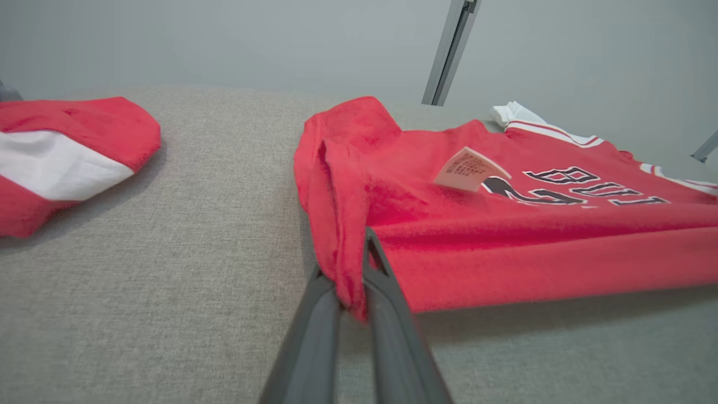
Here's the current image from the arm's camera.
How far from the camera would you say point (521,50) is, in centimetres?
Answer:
Around 64.2 cm.
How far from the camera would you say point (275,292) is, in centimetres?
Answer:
Around 14.9 cm.
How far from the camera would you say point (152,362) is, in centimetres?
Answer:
Around 11.9 cm.
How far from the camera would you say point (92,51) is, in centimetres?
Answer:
Around 53.3 cm.
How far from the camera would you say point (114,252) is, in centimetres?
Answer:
Around 15.1 cm.
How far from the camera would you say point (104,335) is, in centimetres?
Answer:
Around 12.3 cm.
